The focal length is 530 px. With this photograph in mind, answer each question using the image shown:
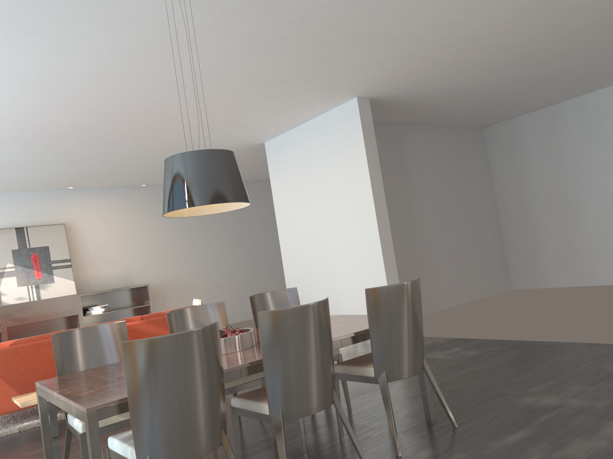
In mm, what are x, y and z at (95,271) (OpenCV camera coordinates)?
(-4029, 894, 10137)

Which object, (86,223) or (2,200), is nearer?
(2,200)

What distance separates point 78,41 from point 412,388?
3863mm

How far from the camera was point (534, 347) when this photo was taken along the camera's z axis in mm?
5165

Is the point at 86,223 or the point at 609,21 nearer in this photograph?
the point at 609,21

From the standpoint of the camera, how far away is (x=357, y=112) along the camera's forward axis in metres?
6.87

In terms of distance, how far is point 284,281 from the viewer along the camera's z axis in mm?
12674

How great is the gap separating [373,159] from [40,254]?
20.6ft

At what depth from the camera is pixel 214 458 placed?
338 centimetres

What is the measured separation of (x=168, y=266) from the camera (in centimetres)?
1101

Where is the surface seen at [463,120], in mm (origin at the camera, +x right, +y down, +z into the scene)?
(2743, -1826, 9267)

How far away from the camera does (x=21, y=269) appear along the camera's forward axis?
30.0 feet

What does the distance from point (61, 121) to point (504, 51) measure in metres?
5.06

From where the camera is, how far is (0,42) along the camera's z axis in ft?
13.1

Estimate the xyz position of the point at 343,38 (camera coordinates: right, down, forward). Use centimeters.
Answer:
(34, -172, 489)

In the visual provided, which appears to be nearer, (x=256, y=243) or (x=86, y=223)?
(x=86, y=223)

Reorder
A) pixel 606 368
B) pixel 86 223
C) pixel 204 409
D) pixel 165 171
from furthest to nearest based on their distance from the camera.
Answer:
pixel 86 223 > pixel 606 368 > pixel 165 171 > pixel 204 409

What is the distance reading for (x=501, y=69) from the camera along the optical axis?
6592 millimetres

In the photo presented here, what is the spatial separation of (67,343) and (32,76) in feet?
8.38

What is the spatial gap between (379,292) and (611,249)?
7.05m

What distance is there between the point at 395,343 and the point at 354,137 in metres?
4.18

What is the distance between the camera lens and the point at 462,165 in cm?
971

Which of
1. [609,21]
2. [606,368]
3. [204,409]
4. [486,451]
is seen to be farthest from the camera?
[609,21]
